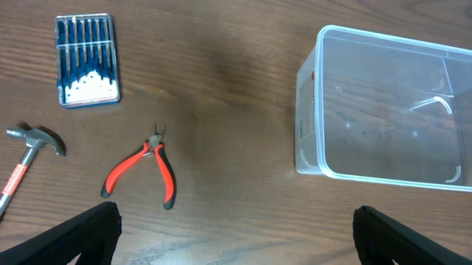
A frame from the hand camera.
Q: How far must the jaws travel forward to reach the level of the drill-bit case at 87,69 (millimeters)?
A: 255 mm
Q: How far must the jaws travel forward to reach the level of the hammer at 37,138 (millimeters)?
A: 182 mm
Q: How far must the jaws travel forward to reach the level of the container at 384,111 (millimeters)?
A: 289 mm
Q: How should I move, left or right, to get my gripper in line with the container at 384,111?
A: right
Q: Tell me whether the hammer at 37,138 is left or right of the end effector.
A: left
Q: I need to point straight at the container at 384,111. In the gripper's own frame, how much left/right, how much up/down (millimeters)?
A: right 236 mm and down 66 mm
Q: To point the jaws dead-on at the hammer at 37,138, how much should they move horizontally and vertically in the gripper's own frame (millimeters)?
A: left 242 mm and down 60 mm
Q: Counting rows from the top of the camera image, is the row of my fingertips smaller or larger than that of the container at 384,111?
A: larger
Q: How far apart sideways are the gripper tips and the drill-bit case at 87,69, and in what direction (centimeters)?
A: left 20.4 cm
